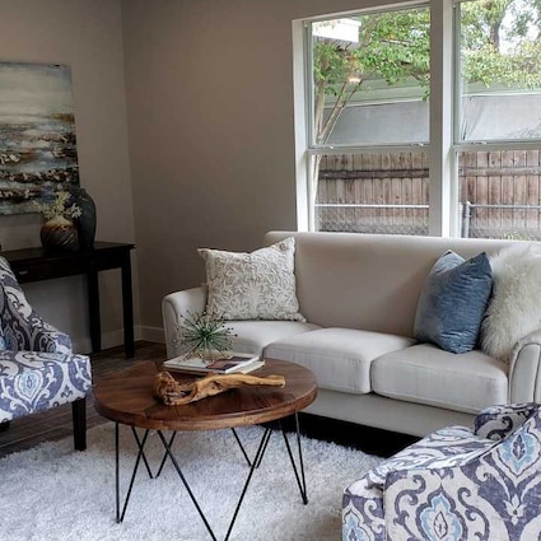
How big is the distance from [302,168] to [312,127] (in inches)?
10.0

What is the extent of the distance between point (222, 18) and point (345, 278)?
2008mm

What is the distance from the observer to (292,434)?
3785mm

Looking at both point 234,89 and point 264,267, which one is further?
point 234,89

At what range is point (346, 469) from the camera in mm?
3331

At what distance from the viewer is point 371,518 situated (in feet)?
6.71

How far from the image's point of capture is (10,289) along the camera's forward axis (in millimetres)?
3865

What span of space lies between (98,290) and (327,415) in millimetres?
2420

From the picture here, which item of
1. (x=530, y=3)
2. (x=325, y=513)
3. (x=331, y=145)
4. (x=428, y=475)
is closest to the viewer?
(x=428, y=475)

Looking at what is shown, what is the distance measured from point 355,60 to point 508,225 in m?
1.31

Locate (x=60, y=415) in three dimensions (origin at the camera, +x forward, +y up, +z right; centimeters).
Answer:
(420, -74, -107)

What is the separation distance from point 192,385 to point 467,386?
107cm

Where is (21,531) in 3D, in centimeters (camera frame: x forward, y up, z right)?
(287, -91, -87)

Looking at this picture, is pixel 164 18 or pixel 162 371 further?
pixel 164 18

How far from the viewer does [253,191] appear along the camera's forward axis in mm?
5138

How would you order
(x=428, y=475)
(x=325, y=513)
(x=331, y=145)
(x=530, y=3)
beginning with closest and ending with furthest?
1. (x=428, y=475)
2. (x=325, y=513)
3. (x=530, y=3)
4. (x=331, y=145)

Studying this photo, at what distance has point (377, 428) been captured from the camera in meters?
3.59

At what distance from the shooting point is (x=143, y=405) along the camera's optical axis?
9.15 ft

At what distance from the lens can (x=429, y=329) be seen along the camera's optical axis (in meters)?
3.52

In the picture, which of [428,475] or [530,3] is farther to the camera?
[530,3]

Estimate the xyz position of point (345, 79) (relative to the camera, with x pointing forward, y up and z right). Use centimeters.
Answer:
(479, 112, 44)

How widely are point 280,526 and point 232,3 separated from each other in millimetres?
3359

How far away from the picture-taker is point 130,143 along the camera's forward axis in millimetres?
5741
